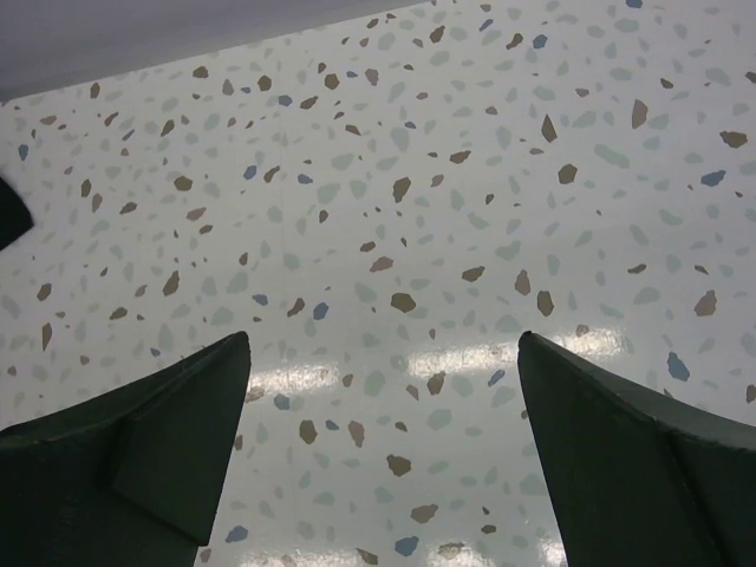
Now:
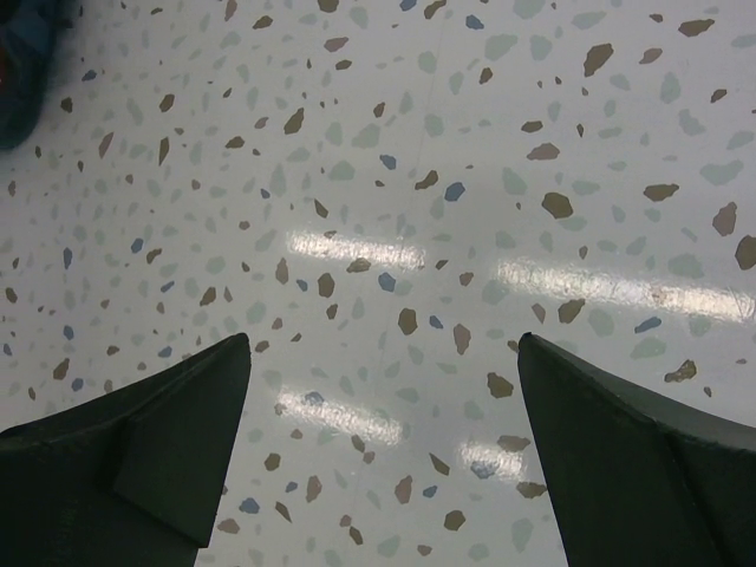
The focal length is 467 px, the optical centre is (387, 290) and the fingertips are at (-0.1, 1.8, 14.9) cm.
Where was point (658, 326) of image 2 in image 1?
[504, 376]
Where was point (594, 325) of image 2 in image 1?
[458, 389]
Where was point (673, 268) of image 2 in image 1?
[500, 328]
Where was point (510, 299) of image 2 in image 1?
[388, 387]
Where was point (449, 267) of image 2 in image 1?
[331, 374]
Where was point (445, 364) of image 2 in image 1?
[349, 460]
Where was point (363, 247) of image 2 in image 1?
[254, 377]
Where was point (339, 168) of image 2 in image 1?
[219, 314]
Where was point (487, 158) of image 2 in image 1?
[340, 278]
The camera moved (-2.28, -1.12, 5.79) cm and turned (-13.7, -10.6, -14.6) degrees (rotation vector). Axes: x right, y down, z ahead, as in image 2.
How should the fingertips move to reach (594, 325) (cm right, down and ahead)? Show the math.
In image 1: (458, 389)
Lens distortion: small
Without the rotation = (458, 389) rotated by (13.7, 10.6, 14.6) degrees = (532, 304)
Shift in x = 532 - 594 = -62 px
Pixels from centre = 532 - 387 = 145 px
Depth = (focal length * move right - pixels from centre * move ahead) / shift = (467 * (-2.28) - 145 * 5.79) / (-62) = (-1064.76 - 839.55) / (-62) = -1904.31 / (-62) = 30.7 cm
Right of the camera = (x - centre x) * depth / focal length = (594 - 387) * 30.7 / 467 = 13.6 cm
Down from the camera = (y - centre y) * depth / focal length = (325 - 290) * 30.7 / 467 = 2.3 cm
From the fingertips = (right, down, depth) - fingertips = (13.6, 2.3, 30.7) - (-0.1, 1.8, 14.9) = (13.7, 0.5, 15.8) cm
If I closed now, would that point be between the fingertips? no
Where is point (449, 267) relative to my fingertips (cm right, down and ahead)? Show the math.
In image 1: (331, 374)
Lens distortion: small
Without the rotation = (331, 374) rotated by (13.7, 10.6, 14.6) degrees = (412, 257)
Shift in x = 412 - 449 = -37 px
Pixels from centre = 412 - 387 = 25 px
Depth = (focal length * move right - pixels from centre * move ahead) / shift = (467 * (-2.28) - 25 * 5.79) / (-37) = (-1064.76 - 144.75) / (-37) = -1209.51 / (-37) = 32.7 cm
Right of the camera = (x - centre x) * depth / focal length = (449 - 387) * 32.7 / 467 = 4.3 cm
Down from the camera = (y - centre y) * depth / focal length = (267 - 290) * 32.7 / 467 = -1.6 cm
From the fingertips = (right, down, depth) - fingertips = (4.3, -1.6, 32.7) - (-0.1, 1.8, 14.9) = (4.4, -3.4, 17.8) cm
If I closed now, would that point be between the fingertips? no
